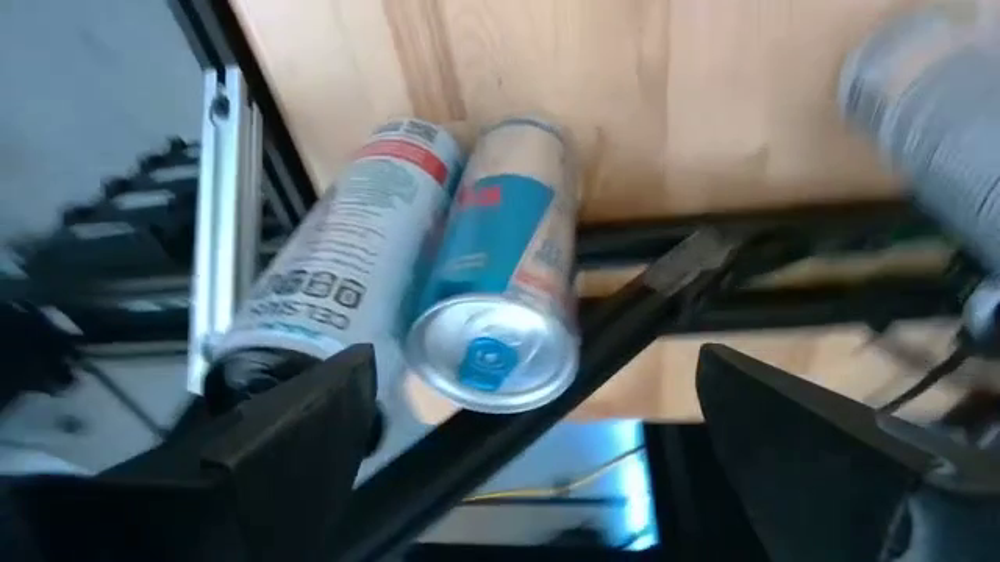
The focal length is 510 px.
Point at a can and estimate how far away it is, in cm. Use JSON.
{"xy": [491, 341], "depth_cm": 15.5}
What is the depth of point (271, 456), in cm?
6.7
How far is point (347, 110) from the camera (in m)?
0.253
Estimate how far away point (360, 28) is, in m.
0.228
